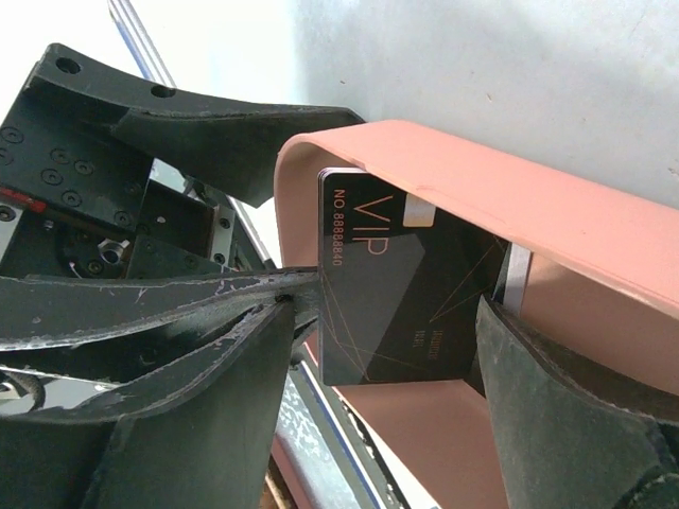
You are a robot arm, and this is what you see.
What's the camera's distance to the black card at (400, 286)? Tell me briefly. Roughly 140 millimeters from the viewpoint.
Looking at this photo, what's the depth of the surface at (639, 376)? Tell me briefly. Looks like 104 millimeters.
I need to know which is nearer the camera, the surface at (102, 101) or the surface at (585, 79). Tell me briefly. It looks like the surface at (585, 79) is nearer.
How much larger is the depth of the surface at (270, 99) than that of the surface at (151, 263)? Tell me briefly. It's 68 millimeters farther away.
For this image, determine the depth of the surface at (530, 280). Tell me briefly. Looks like 127 millimeters.
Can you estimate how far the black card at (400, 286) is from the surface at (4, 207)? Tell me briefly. approx 144 millimeters
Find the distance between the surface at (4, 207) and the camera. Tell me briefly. It's 174 millimeters away.
